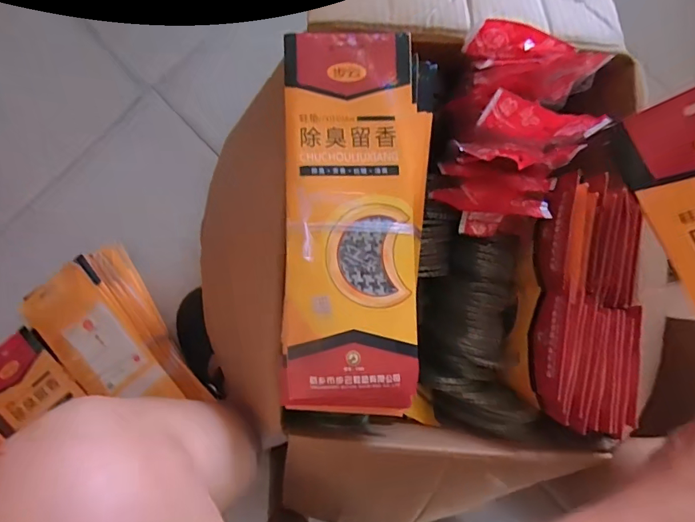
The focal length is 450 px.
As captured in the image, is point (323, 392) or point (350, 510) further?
point (350, 510)

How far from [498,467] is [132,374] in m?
0.428

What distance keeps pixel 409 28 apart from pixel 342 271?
22.7 centimetres

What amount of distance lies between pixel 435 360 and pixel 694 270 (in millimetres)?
260

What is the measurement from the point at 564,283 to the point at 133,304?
0.514 m

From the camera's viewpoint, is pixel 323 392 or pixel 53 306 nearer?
pixel 323 392

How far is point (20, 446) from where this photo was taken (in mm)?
231

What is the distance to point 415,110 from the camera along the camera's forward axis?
1.274 feet

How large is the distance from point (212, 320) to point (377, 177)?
0.267 m

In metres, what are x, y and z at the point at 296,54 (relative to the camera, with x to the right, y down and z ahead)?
(-0.043, -0.171, 0.369)

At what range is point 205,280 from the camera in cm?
50.8

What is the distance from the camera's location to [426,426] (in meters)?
0.469

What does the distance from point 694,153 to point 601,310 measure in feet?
0.568

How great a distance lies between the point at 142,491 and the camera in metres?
0.243

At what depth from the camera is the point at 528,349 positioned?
45.1 cm

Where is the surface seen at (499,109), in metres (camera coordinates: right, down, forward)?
(0.122, -0.123, 0.375)

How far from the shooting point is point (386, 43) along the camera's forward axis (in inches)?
14.90

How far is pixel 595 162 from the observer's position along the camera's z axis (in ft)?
1.349

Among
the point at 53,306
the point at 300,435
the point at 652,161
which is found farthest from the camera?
the point at 53,306

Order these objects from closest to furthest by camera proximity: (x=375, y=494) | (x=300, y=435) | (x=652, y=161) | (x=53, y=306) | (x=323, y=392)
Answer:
1. (x=652, y=161)
2. (x=323, y=392)
3. (x=300, y=435)
4. (x=375, y=494)
5. (x=53, y=306)

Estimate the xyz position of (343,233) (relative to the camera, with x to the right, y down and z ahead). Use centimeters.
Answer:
(-0.4, -2.2, 36.6)

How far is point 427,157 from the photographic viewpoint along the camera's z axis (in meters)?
0.404

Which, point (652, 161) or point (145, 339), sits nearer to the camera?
point (652, 161)
